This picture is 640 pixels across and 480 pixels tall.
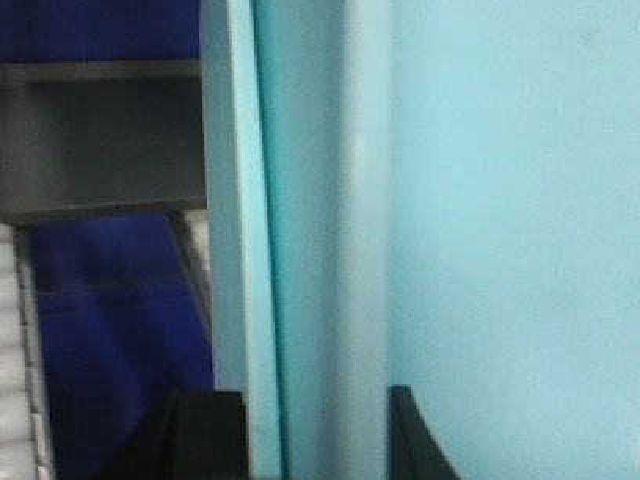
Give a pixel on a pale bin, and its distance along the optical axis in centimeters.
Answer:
[540, 184], 16.8 centimeters

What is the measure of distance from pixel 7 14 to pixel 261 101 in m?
0.641

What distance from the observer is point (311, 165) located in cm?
10.7

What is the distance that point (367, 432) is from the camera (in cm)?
9.6

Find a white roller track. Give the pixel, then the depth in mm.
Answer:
(0,339), 486 mm

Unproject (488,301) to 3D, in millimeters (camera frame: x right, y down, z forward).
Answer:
(35, 13, 166)

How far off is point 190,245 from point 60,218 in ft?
0.323

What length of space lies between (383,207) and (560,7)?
0.092m

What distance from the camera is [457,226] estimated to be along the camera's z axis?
0.538ft

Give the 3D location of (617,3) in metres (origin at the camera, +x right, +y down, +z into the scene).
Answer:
(0.063, -0.050, 0.168)

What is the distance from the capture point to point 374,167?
3.76 inches

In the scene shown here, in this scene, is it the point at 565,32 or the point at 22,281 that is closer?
the point at 565,32

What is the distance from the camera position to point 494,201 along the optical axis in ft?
0.545

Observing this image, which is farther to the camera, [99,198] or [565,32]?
[99,198]

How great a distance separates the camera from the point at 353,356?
97 mm

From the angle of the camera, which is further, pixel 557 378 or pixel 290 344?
pixel 557 378

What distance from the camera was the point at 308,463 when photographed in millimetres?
100

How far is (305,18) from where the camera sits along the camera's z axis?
111 mm

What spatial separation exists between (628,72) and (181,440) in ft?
0.418
